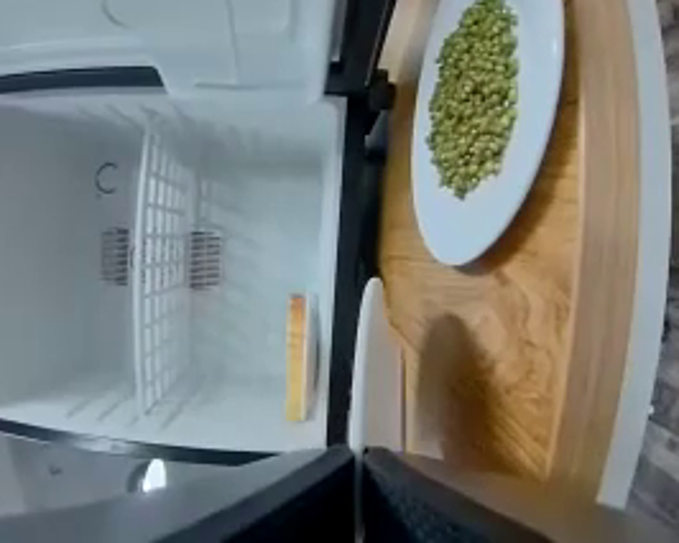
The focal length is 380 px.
- How far off is pixel column 159, row 87 from whoever took this picture? Reply in plain English.
- 35.2 centimeters.
- i need the depth for pixel column 116, row 286
Reply in plain English.
- Its depth is about 57.7 centimeters.
- Determine the distance from pixel column 159, row 87 to pixel column 116, row 286. Reply in plain English.
- ~35.3 centimeters
